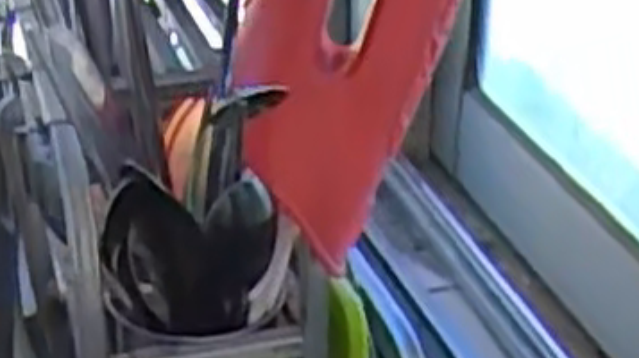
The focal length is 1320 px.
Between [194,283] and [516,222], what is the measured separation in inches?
13.06

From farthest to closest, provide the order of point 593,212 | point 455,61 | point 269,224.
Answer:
point 455,61 → point 593,212 → point 269,224

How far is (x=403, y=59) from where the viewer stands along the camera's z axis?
0.49 m

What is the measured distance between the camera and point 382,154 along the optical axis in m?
0.52

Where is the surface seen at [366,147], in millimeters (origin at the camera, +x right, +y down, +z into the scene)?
(18, -12, 507)

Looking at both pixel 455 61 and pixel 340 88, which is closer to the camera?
pixel 340 88

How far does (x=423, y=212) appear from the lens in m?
0.83

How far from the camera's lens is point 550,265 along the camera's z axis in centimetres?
75.1

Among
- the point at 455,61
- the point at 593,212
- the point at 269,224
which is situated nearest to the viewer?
the point at 269,224

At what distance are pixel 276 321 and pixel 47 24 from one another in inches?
5.93

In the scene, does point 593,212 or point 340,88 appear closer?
point 340,88

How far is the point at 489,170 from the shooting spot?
2.643 ft

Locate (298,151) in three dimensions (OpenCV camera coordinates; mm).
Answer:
(-8, -11, 504)

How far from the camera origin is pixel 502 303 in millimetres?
737

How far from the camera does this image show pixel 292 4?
1.655 feet

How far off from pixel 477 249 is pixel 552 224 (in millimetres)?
52

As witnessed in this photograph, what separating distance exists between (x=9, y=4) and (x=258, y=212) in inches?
8.88

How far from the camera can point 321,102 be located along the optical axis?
0.49 meters

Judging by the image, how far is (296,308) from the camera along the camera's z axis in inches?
21.37

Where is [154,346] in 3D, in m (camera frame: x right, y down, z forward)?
(-0.066, 0.067, 0.522)

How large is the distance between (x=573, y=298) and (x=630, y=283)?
4.9 cm

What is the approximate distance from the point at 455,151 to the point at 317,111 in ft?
1.24
